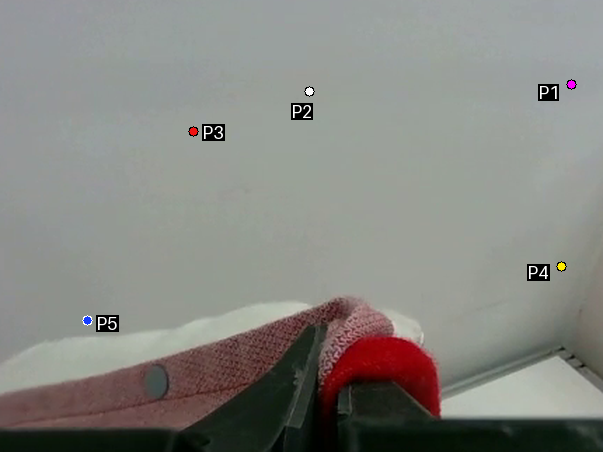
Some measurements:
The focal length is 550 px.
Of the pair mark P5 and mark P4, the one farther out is mark P4.
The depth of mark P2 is 0.615 m.
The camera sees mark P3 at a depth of 0.585 m.
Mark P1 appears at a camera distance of 0.781 m.
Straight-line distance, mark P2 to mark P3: 0.133 m.
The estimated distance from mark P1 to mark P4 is 0.379 m.
